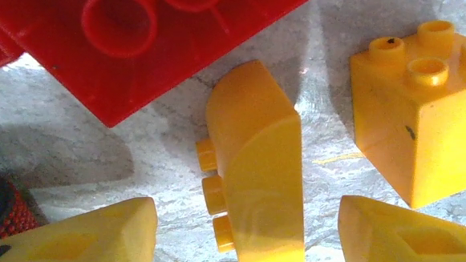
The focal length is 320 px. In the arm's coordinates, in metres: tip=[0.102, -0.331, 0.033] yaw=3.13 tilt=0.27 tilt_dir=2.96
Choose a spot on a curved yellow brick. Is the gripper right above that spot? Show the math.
Curved yellow brick: pixel (258, 175)
Spot straight below the gripper: (245, 213)
Offset right in the picture ≈ 0.000 m
Offset up in the picture ≈ 0.025 m
Picture right, in the arm's axes = (cos(yaw), sin(yaw)) = (cos(3.13), sin(3.13)) = (-1.000, 0.012)
Picture up, in the arm's axes = (-sin(yaw), cos(yaw)) = (-0.012, -1.000)
Move = offset right · picture right + offset up · picture up = 0.000 · (-1.000, 0.012) + 0.025 · (-0.012, -1.000) = (0.000, -0.025) m
Target = tip + move = (0.102, -0.331) + (0.000, -0.025) = (0.102, -0.356) m
Length of the move = √(0.000² + (-0.025)²) = 0.025 m
Lined up (within 0.02 m)? 0.025 ≥ 0.02, so no
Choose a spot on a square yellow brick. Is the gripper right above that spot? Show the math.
Square yellow brick: pixel (422, 119)
Spot straight below the gripper: (245, 213)
Offset right in the picture ≈ 0.040 m
Offset up in the picture ≈ 0.034 m
Picture right, in the arm's axes = (cos(yaw), sin(yaw)) = (cos(3.13), sin(3.13)) = (-1.000, 0.012)
Picture up, in the arm's axes = (-sin(yaw), cos(yaw)) = (-0.012, -1.000)
Move = offset right · picture right + offset up · picture up = 0.040 · (-1.000, 0.012) + 0.034 · (-0.012, -1.000) = (-0.040, -0.034) m
Target = tip + move = (0.102, -0.331) + (-0.040, -0.034) = (0.062, -0.365) m
Length of the move = √((-0.040)² + (-0.034)²) = 0.052 m
Lined up (within 0.02 m)? 0.052 ≥ 0.02, so no
